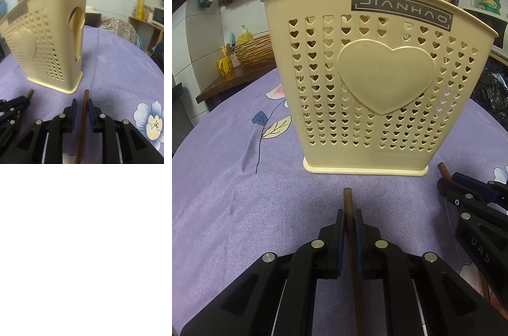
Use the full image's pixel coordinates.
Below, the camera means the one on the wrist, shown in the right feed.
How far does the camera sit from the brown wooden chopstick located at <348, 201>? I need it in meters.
About 0.132 m
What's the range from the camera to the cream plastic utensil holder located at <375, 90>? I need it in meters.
About 0.084 m
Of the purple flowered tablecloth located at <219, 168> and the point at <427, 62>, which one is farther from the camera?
The purple flowered tablecloth located at <219, 168>
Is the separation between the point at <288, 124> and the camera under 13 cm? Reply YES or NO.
NO
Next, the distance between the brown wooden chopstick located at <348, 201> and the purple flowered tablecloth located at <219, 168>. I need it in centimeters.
About 16.7 cm
